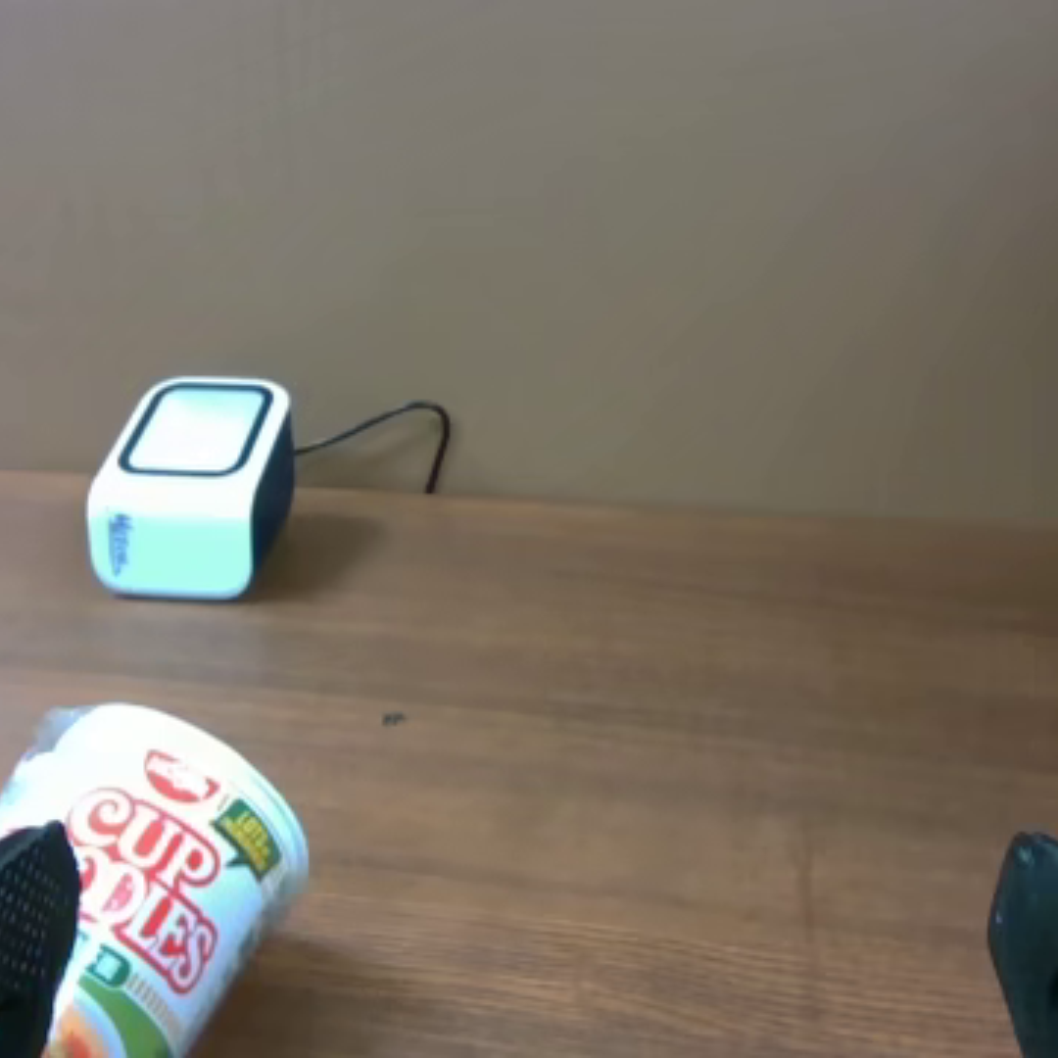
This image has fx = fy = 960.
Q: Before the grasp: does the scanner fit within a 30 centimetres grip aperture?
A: Yes.
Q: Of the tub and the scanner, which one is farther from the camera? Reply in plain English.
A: Comparing how far the scanner and the tub are from the camera, the farther is the scanner.
